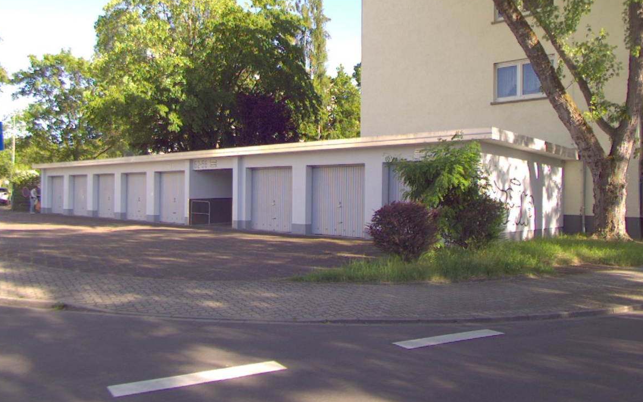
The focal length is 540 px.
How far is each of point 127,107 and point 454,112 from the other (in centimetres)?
1676

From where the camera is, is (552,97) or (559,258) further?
(552,97)

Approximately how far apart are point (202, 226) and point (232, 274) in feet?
34.1

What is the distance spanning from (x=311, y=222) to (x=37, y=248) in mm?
8326

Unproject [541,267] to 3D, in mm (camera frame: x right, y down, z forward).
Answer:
(4183, 1208, 10648)

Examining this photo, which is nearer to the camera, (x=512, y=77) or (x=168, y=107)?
(x=512, y=77)

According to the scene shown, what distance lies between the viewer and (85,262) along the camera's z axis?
9.81m

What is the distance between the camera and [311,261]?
34.0ft

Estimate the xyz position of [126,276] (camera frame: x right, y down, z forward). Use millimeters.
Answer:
(-3157, 1171, 8599)

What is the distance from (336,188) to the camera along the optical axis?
1676 centimetres

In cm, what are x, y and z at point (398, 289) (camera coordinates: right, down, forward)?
(116, 129, 838)

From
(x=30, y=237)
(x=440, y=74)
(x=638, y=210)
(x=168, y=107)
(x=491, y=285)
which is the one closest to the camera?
(x=491, y=285)

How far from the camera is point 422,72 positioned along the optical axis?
841 inches

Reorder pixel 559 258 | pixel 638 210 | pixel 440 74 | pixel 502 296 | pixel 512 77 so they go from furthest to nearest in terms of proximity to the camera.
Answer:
pixel 440 74 > pixel 512 77 > pixel 638 210 > pixel 559 258 > pixel 502 296

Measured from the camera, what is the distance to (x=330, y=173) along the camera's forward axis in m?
16.9

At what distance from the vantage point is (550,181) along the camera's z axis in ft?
57.4

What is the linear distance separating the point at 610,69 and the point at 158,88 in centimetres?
2446

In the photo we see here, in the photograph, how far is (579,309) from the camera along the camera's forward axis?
7.71m

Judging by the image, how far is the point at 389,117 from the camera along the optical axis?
2235 cm

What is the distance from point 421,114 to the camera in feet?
70.0

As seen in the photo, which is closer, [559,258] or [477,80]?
[559,258]

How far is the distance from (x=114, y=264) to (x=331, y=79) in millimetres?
46237

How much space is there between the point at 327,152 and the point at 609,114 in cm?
789
